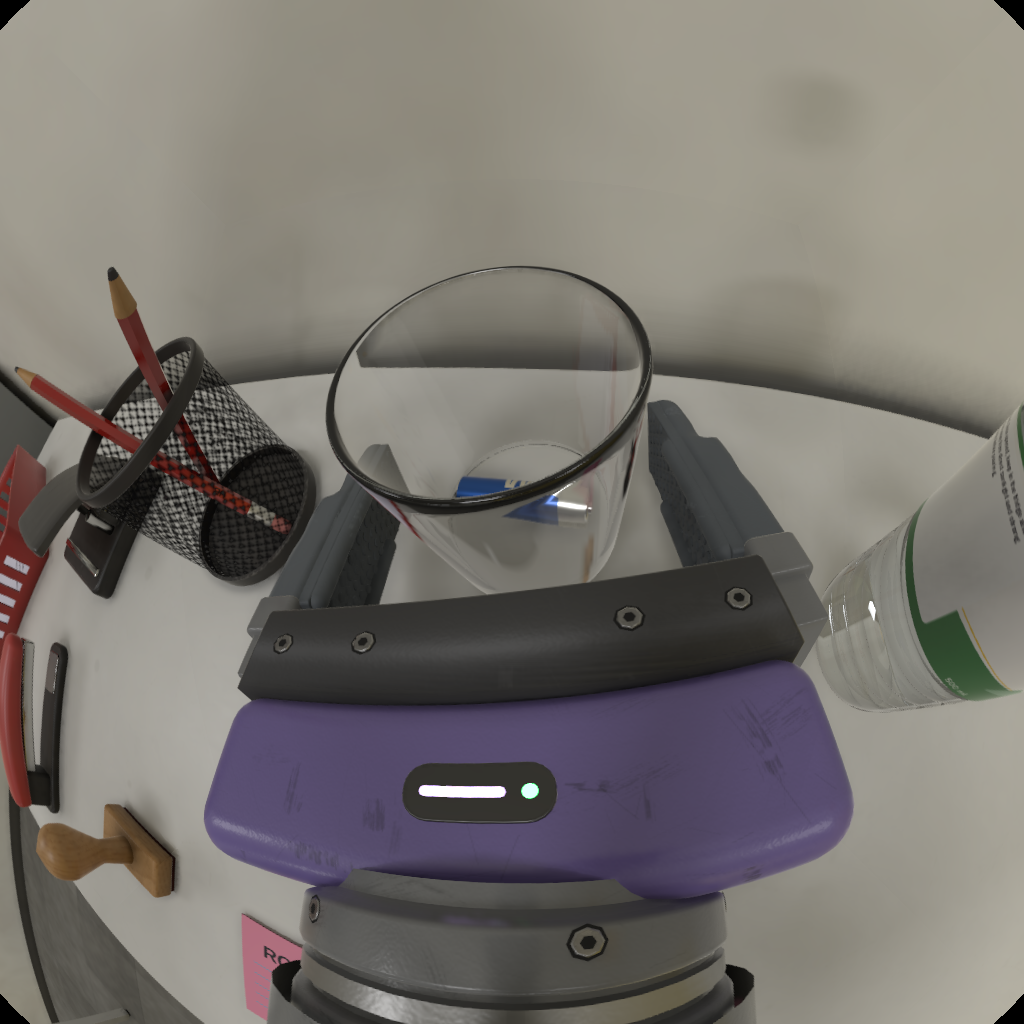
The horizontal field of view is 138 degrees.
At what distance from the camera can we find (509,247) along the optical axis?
0.17 meters

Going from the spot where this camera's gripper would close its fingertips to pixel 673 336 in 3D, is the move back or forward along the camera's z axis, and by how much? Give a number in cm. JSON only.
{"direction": "forward", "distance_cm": 4.6}

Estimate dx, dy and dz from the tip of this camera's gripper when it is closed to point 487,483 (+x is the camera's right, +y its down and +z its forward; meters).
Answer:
(-0.011, 0.010, 0.003)

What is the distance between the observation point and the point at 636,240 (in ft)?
0.50

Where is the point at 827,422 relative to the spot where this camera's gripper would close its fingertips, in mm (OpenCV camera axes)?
(156, -24, 17)

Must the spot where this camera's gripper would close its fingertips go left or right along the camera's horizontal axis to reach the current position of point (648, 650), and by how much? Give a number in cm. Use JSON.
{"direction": "right", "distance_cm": 1.7}

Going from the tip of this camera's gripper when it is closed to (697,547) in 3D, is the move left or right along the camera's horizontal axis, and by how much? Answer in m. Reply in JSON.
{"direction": "right", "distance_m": 0.046}

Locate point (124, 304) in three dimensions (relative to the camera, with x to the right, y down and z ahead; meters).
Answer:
(-0.103, -0.055, 0.069)

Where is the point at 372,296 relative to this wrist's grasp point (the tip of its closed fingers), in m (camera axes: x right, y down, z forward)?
(-0.081, -0.102, 0.058)

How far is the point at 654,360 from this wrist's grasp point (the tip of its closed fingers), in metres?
0.12

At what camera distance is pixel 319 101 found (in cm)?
10.4

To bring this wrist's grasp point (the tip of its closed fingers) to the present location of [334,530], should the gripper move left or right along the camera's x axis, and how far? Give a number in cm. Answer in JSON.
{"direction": "left", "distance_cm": 5.2}

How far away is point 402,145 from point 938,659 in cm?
25.1

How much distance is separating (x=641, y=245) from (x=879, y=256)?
0.11 metres

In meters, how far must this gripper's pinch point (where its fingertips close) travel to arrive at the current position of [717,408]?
0.11

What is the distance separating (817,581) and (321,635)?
17.3 cm

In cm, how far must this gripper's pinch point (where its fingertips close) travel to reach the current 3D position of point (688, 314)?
11.9

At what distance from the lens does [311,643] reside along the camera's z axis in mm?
67

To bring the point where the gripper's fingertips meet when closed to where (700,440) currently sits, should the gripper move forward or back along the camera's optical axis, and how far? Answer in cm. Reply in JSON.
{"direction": "back", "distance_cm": 4.1}

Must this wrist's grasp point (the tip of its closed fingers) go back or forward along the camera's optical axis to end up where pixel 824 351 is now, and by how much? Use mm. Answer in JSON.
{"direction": "forward", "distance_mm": 19}
